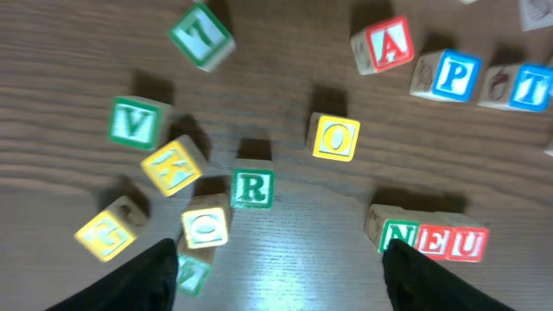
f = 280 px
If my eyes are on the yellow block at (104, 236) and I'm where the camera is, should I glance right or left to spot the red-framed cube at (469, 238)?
right
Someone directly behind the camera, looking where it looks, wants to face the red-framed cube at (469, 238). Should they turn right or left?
right
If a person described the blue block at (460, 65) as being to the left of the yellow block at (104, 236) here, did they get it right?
no
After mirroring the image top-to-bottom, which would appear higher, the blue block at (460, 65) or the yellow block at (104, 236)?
the yellow block
